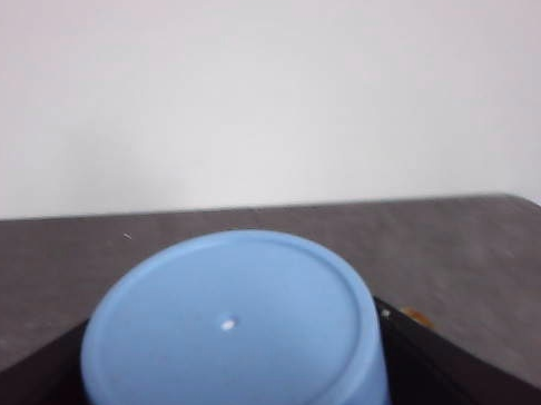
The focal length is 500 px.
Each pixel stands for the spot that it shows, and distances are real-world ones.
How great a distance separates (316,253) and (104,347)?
46 mm

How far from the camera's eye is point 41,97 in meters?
0.629

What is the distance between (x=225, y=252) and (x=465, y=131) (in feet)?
2.723

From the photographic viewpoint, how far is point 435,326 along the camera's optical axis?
25.49 inches

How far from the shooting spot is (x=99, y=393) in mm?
85

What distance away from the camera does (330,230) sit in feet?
2.612

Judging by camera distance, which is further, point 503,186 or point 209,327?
point 503,186

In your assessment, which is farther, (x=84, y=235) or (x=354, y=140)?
(x=354, y=140)

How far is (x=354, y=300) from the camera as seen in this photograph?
0.097 m

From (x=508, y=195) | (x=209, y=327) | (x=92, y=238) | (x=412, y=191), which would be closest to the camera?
(x=209, y=327)

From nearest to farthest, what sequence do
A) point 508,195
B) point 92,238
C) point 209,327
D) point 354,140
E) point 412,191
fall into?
point 209,327 < point 92,238 < point 354,140 < point 412,191 < point 508,195

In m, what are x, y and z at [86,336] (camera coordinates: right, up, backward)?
(-0.037, -0.027, -0.101)

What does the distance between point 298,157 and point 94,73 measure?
0.323m

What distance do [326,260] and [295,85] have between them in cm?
64.5

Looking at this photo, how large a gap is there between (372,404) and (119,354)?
4.6 centimetres

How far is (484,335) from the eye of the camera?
2.143 ft

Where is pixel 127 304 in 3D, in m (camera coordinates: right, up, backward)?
(-0.029, -0.021, -0.100)

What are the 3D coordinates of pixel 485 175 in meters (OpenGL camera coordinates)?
(0.383, 0.048, -0.926)

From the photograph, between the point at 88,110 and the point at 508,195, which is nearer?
the point at 88,110

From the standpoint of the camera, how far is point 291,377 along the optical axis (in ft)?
0.279

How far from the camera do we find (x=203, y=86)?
0.684 metres

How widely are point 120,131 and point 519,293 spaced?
1.999 feet

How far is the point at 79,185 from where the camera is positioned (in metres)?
0.705
